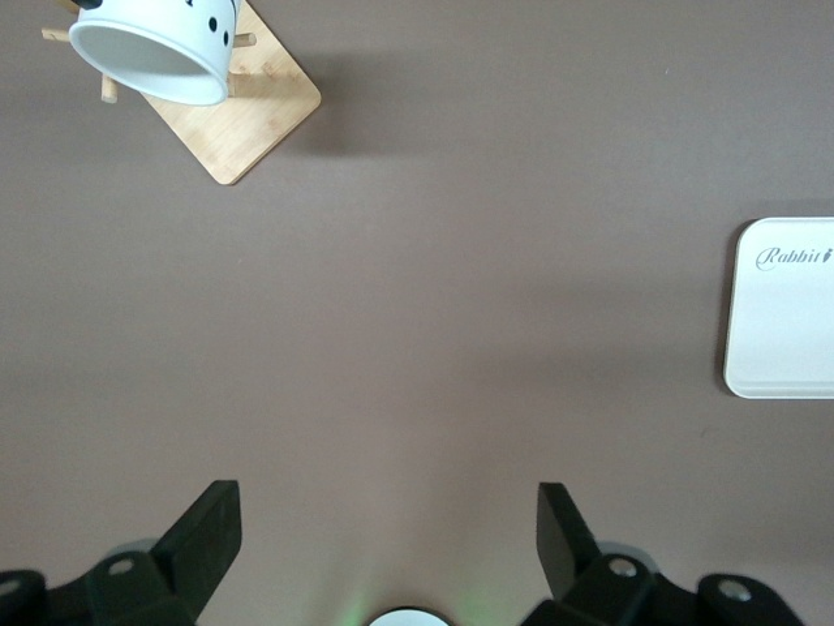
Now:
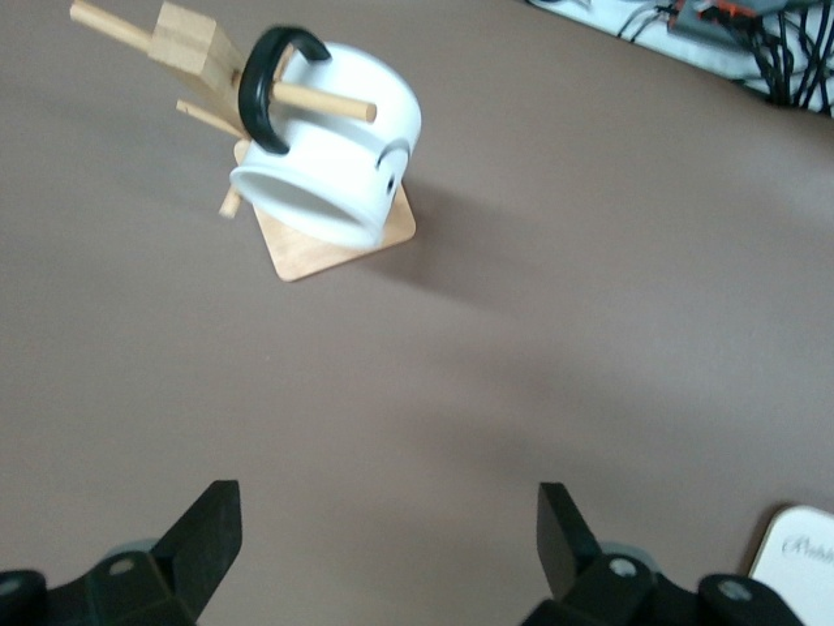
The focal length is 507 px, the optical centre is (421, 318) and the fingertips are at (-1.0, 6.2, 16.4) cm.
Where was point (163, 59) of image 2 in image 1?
out of view
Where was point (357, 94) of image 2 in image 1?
out of view
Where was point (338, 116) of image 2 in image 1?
out of view
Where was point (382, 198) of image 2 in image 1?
[209, 36]
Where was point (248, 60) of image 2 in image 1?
out of view
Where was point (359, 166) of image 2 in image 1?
[170, 4]
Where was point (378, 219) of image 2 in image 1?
[217, 60]
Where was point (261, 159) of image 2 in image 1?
[85, 15]
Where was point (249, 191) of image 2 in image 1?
[110, 68]
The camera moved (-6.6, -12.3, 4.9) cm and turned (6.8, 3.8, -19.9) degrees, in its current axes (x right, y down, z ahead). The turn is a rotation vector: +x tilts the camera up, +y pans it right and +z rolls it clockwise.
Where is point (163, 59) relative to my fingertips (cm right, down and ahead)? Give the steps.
Match in image 1: out of view, so can't triangulate
Estimated depth ≈ 22.2 cm
Right of the camera ≈ -11.4 cm
Down from the camera ≈ -11.5 cm
Offset = (right, down, depth) - fingertips = (-11.4, -11.5, 22.2) - (-1.0, 6.2, 16.4) = (-10.4, -17.7, 5.8) cm
Between the fingers? no
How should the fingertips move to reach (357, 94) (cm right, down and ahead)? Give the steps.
Match in image 1: out of view, so can't triangulate
Estimated depth ≈ 27.2 cm
Right of the camera = (x - centre x) × depth / focal length = (357 - 421) × 27.2 / 507 = -3.4 cm
Down from the camera = (y - centre y) × depth / focal length = (94 - 318) × 27.2 / 507 = -12.0 cm
Offset = (right, down, depth) - fingertips = (-3.4, -12.0, 27.2) - (-1.0, 6.2, 16.4) = (-2.4, -18.2, 10.8) cm
Between the fingers? no
